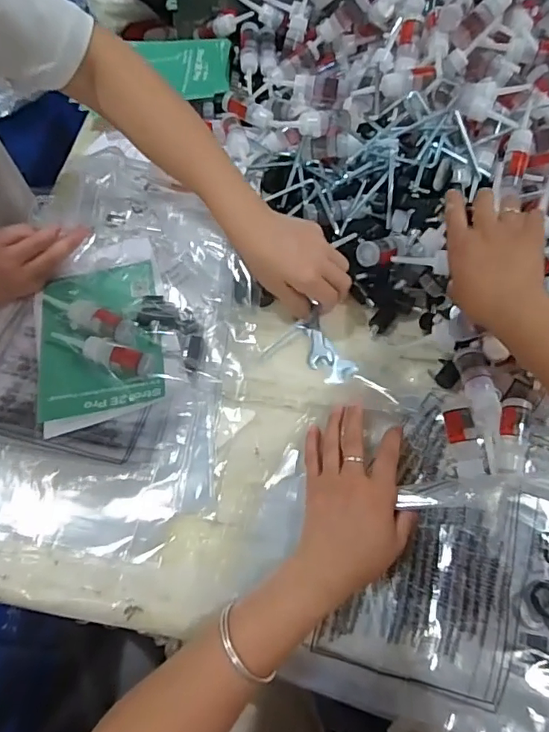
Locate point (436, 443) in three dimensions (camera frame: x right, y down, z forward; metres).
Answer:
(0.156, 0.075, 0.492)

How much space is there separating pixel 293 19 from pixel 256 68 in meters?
0.084

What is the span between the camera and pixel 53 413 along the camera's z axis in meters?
0.500

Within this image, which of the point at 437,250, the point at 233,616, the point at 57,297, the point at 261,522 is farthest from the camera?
the point at 57,297

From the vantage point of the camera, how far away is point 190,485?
472 millimetres

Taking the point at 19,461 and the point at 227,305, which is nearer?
the point at 19,461

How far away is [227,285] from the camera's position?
21.64 inches

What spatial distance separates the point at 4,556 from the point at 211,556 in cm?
18.3

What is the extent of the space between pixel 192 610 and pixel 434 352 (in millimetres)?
342

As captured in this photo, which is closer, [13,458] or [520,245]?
[520,245]

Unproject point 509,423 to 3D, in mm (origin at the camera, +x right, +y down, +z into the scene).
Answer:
(218, 53, 474)

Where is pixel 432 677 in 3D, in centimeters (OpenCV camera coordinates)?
(12.9, 25.5, 41.8)

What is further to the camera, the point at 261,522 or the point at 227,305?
the point at 227,305

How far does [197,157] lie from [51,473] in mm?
332

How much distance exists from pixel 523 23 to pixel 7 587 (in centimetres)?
81.9

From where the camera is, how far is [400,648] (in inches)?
16.62

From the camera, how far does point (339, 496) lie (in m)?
0.440

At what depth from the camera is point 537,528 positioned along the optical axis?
44.5cm

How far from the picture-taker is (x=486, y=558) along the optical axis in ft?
1.444

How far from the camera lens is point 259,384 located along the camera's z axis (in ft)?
1.707

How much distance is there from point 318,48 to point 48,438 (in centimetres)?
62.6

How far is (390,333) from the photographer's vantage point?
0.556 meters

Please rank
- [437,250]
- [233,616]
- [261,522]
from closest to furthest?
1. [233,616]
2. [261,522]
3. [437,250]
